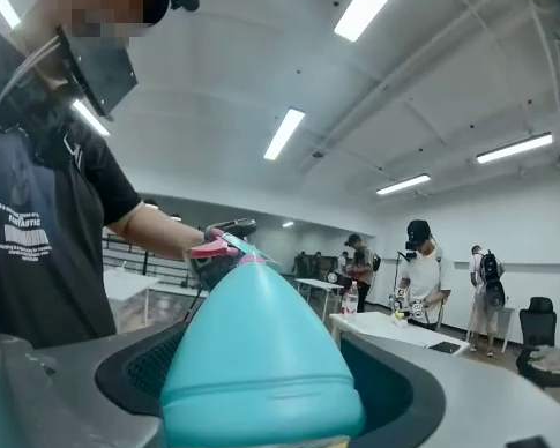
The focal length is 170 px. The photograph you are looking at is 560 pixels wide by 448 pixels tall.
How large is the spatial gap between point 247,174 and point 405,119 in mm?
3770

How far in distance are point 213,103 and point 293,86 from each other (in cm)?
168.2

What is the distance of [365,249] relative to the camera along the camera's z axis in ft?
10.600

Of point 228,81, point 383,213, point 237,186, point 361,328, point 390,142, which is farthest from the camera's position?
point 383,213

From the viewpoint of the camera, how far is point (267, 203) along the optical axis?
475.5 cm

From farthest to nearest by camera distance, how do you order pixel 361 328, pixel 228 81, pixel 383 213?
1. pixel 383 213
2. pixel 228 81
3. pixel 361 328

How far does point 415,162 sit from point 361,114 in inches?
77.79

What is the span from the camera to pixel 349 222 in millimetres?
5513

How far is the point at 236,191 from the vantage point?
4.518m

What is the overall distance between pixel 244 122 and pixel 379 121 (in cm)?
276.4

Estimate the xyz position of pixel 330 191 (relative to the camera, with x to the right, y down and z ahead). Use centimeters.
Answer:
(156.9, -102.5, 534.5)

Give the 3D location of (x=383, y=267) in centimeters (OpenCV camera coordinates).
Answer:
(359.1, 141.4, 547.6)

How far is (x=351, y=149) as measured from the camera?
3.806m

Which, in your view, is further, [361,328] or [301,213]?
[301,213]

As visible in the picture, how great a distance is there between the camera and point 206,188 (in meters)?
4.293

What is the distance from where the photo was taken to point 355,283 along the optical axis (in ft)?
4.410

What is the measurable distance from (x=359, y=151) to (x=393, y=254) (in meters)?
3.484

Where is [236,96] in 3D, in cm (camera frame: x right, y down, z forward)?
(-78.9, -248.0, 295.2)

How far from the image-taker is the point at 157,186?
389.9cm

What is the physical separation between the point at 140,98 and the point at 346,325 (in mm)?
5199

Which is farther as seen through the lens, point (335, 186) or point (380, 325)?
point (335, 186)

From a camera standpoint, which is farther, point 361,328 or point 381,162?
point 381,162

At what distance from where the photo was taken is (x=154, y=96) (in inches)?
108.33
